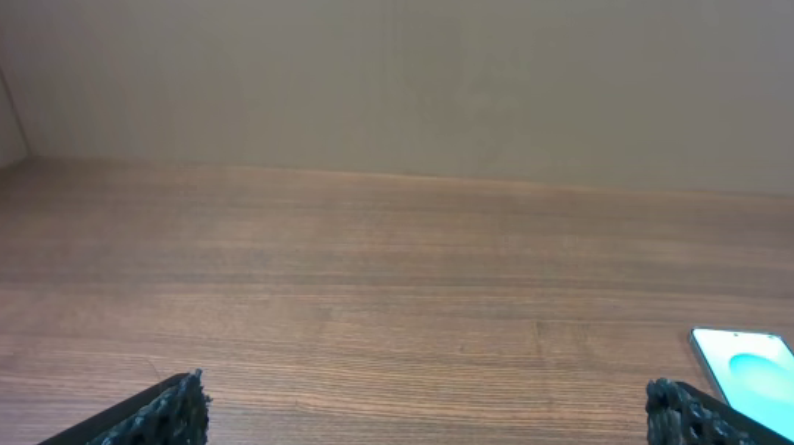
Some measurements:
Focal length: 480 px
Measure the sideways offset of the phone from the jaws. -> right: 22.7 cm
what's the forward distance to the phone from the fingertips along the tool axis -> 18.1 cm
